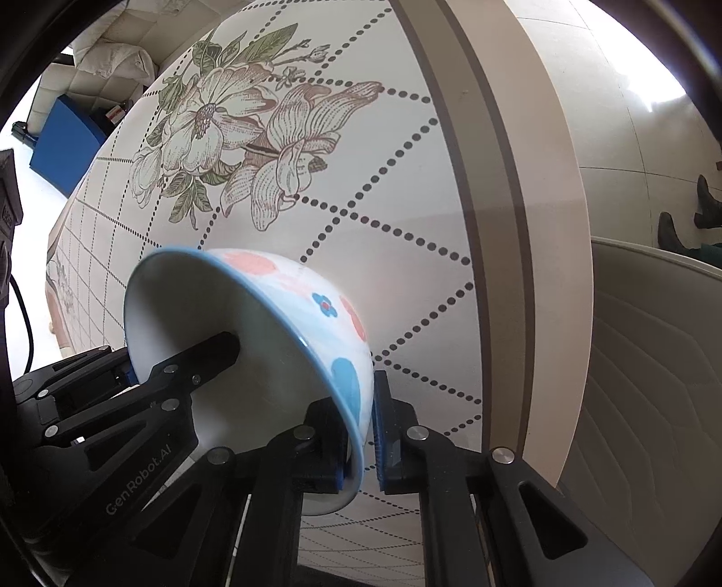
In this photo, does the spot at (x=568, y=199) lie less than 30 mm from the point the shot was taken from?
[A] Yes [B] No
B
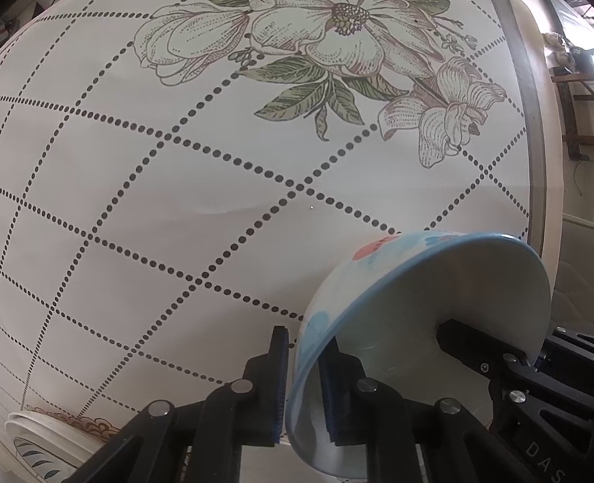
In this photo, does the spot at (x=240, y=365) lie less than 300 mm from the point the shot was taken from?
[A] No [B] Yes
B
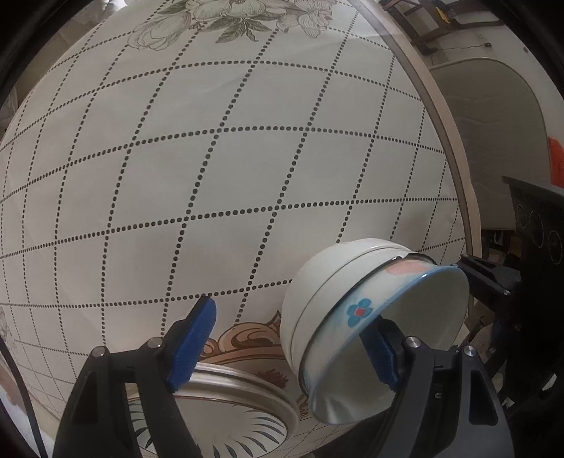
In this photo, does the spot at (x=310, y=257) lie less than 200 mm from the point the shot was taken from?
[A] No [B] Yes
B
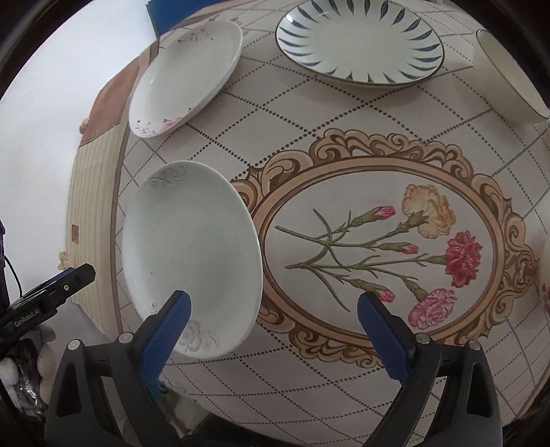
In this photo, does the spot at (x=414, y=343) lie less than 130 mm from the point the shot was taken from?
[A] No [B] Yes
B
